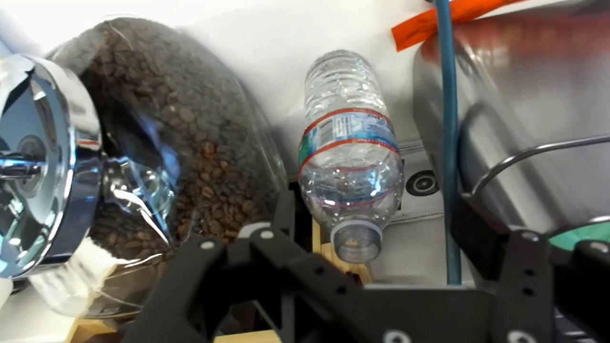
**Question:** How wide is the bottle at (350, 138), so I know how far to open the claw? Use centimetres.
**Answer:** 6.8 cm

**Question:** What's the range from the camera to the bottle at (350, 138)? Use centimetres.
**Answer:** 21.7 cm

